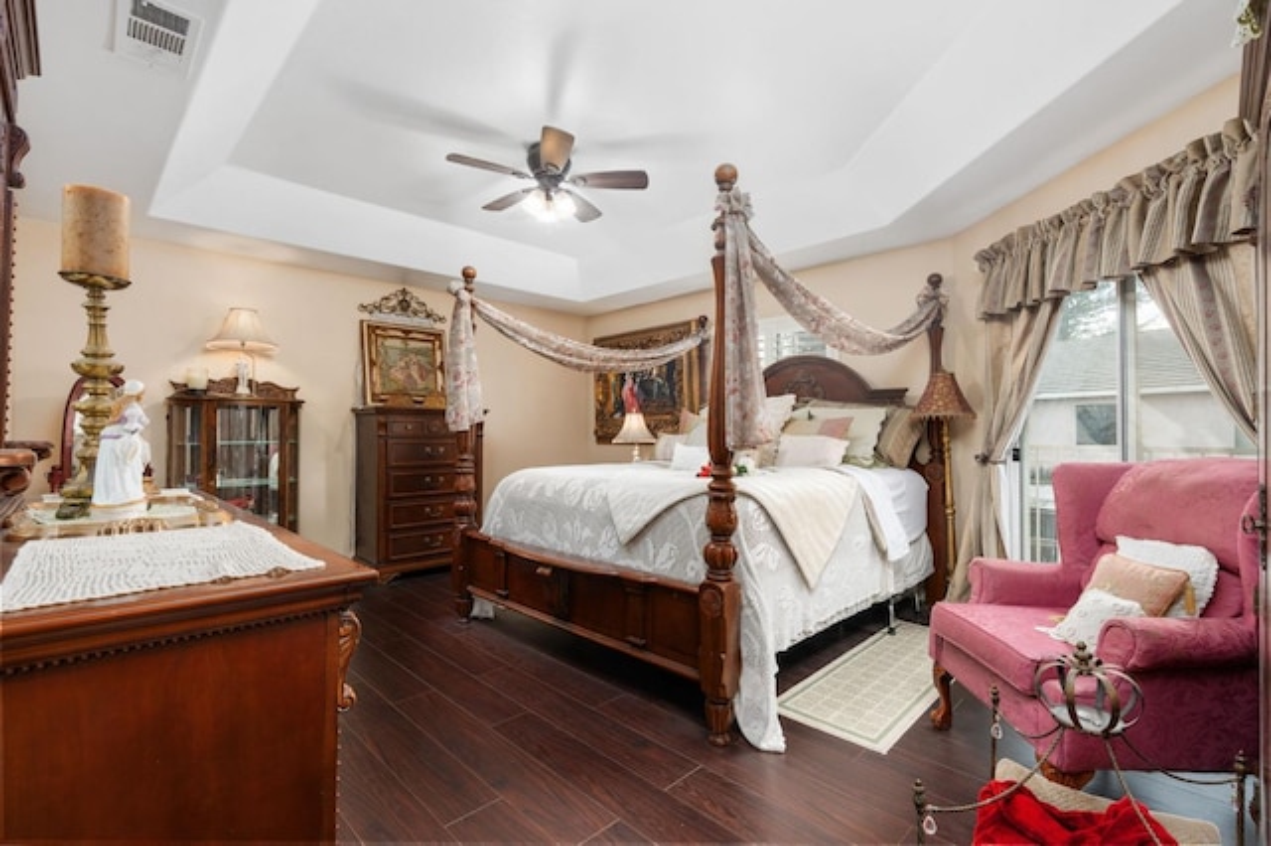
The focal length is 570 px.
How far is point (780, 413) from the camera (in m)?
4.305
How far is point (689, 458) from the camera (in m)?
3.936
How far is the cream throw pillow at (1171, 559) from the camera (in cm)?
190.0
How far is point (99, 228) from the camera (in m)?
1.260
